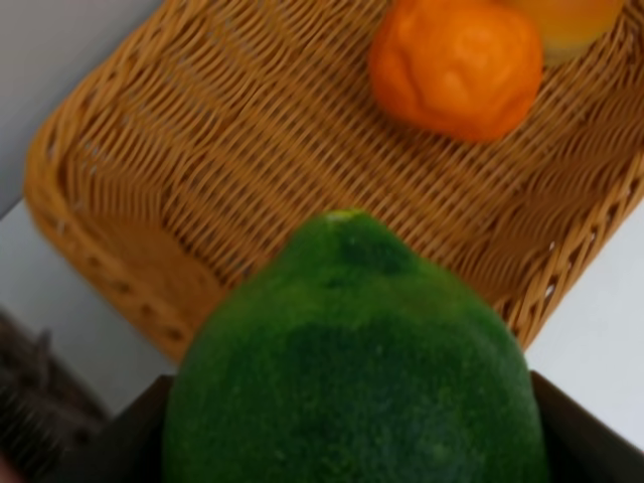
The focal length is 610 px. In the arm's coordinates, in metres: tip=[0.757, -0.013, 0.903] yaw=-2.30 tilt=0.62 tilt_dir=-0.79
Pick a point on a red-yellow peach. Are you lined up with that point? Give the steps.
Red-yellow peach: pixel (564, 15)
Spot straight below the gripper: (344, 393)
Error right in the image ~ 0.098 m
Error up in the image ~ 0.144 m
Image right, in the arm's axes = (cos(yaw), sin(yaw)) = (cos(-2.30), sin(-2.30)) = (-0.666, -0.746)
Image up, in the arm's axes = (-sin(yaw), cos(yaw)) = (0.746, -0.666)
Move = error right * image right + error up * image up = 0.098 * (-0.666, -0.746) + 0.144 * (0.746, -0.666) = (0.042, -0.169) m
New position = tip + move = (0.757, -0.013) + (0.042, -0.169) = (0.799, -0.182) m
Distance to move = sqrt(0.042**2 + (-0.169)**2) = 0.174 m
Lined up (within 0.02 m)? 0.174 >= 0.02, so no
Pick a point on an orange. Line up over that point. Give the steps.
Orange: pixel (459, 64)
Spot straight below the gripper: (344, 393)
Error right in the image ~ 0.048 m
Error up in the image ~ 0.110 m
Image right, in the arm's axes = (cos(yaw), sin(yaw)) = (cos(-2.30), sin(-2.30)) = (-0.666, -0.746)
Image up, in the arm's axes = (-sin(yaw), cos(yaw)) = (0.746, -0.666)
Move = error right * image right + error up * image up = 0.048 * (-0.666, -0.746) + 0.110 * (0.746, -0.666) = (0.050, -0.109) m
New position = tip + move = (0.757, -0.013) + (0.050, -0.109) = (0.807, -0.122) m
Distance to move = sqrt(0.050**2 + (-0.109)**2) = 0.120 m
Lined up to begin with (within 0.02 m)? 0.120 >= 0.02, so no
